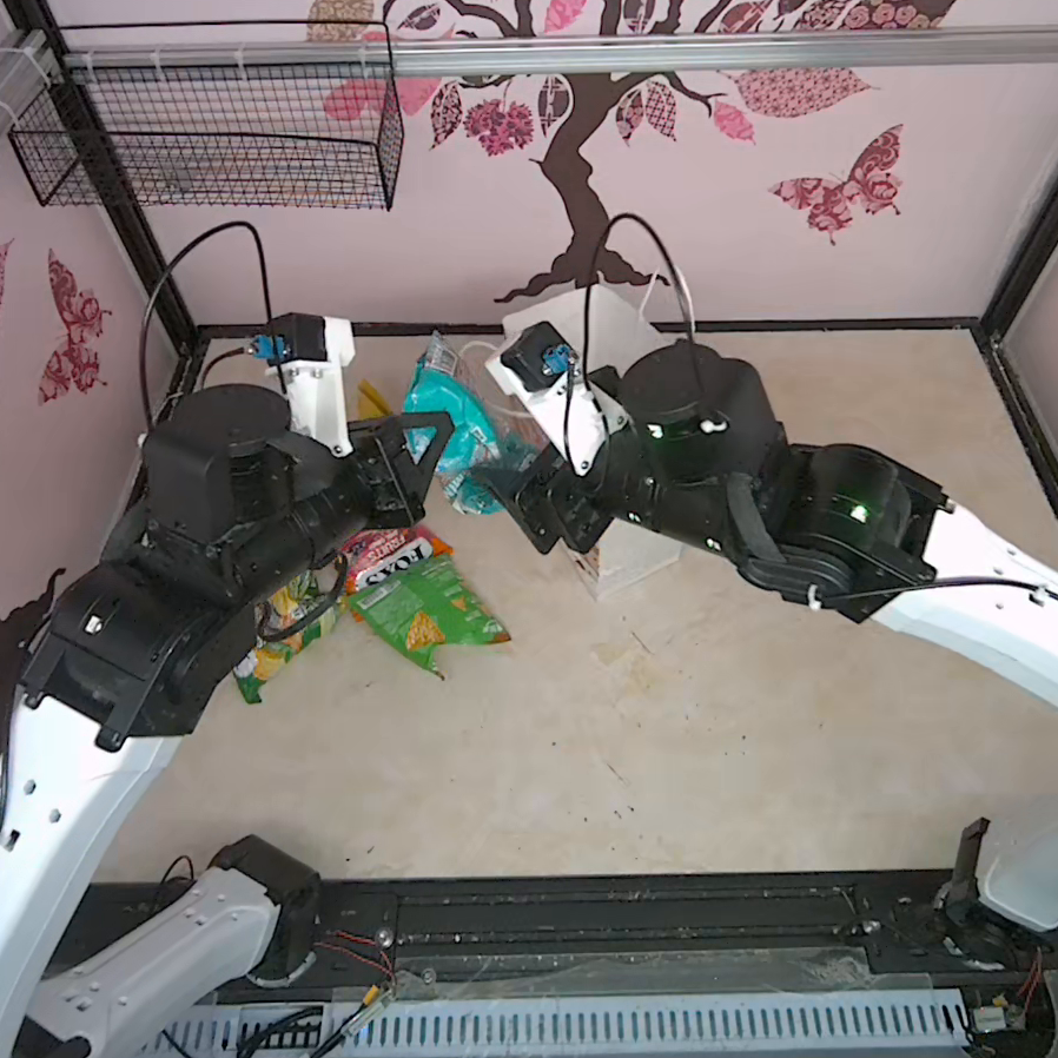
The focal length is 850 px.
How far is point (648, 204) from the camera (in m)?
1.148
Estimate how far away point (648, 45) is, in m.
0.948
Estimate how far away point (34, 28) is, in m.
0.881
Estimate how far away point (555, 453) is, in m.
0.531
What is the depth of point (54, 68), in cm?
91.9
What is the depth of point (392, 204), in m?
0.907
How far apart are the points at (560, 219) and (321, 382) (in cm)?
66.7
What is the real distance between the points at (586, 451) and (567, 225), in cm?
69.0
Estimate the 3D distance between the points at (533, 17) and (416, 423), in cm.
55.6
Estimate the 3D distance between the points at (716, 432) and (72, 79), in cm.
87.6
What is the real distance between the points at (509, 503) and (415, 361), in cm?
16.1
